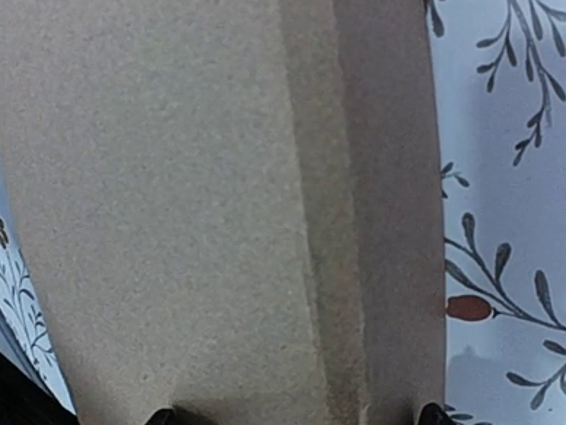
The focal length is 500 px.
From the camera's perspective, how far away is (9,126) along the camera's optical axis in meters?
0.098

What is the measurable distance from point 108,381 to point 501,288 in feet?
0.299

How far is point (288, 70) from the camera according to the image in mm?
63

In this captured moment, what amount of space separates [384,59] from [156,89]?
3.6 centimetres

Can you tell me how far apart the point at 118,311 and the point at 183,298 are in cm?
1.9

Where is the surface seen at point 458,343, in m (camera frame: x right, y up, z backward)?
(0.043, -0.033, -0.115)

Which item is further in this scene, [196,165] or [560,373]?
[560,373]

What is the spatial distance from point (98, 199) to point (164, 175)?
18mm

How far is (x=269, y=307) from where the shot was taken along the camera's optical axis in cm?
7.4

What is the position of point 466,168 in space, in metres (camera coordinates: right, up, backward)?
(0.039, 0.009, -0.102)

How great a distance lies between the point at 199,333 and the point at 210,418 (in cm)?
1.9

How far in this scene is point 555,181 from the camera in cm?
9.2

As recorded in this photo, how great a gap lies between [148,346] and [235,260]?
0.032 metres

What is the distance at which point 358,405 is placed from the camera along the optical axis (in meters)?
0.072

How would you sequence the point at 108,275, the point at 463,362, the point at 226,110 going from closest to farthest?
1. the point at 226,110
2. the point at 108,275
3. the point at 463,362

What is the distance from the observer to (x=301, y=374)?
0.247ft

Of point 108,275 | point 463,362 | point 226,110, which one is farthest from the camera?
point 463,362

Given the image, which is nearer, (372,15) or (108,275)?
(372,15)

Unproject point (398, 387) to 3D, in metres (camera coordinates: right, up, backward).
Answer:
(0.020, -0.031, -0.082)

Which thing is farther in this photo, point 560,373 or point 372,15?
point 560,373

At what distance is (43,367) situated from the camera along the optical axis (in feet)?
0.824

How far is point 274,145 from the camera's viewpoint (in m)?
0.067

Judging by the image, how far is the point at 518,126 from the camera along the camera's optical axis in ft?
0.305
